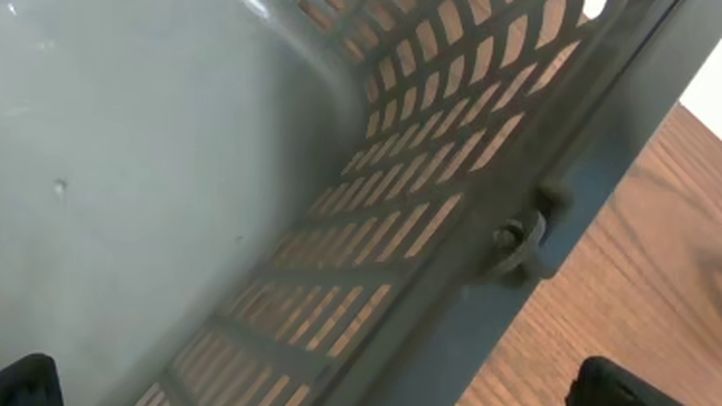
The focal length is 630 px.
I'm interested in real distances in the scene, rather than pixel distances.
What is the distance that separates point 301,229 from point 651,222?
302 mm

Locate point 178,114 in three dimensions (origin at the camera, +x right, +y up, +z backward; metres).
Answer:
(-0.113, 0.055, -0.377)

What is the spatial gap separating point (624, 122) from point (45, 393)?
13.5 cm

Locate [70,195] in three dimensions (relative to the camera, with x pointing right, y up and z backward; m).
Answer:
(-0.167, 0.004, -0.346)

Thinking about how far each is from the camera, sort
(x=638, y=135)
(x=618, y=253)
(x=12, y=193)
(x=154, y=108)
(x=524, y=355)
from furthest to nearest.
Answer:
1. (x=618, y=253)
2. (x=524, y=355)
3. (x=154, y=108)
4. (x=12, y=193)
5. (x=638, y=135)

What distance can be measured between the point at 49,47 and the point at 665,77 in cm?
33.2

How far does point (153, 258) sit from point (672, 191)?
40.9 centimetres

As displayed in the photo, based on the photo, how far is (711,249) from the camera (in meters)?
0.53

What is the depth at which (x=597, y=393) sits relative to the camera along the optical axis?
0.09 meters

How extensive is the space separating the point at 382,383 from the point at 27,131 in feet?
0.98

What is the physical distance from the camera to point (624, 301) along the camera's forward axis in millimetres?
490

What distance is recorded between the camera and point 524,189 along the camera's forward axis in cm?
14.6

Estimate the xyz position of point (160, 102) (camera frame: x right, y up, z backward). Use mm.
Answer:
(-124, 62, -375)

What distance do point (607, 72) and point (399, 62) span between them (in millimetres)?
222

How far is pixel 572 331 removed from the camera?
47.1 centimetres

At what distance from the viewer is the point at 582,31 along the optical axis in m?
0.21

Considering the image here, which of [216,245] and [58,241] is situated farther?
[216,245]

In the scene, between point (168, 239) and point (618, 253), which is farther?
point (618, 253)

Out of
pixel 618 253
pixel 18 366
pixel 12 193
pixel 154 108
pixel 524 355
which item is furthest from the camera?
pixel 618 253

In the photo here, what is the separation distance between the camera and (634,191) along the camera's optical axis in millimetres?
511

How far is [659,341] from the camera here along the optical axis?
493 millimetres

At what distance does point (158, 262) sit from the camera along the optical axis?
0.36 m

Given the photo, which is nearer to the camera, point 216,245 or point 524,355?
point 216,245
